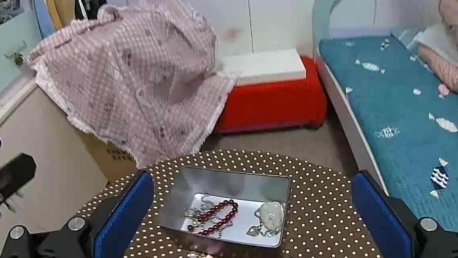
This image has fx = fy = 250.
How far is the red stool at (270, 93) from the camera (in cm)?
133.3
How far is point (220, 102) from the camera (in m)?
1.260
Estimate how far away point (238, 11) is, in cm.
138.4
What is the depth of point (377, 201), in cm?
8.1
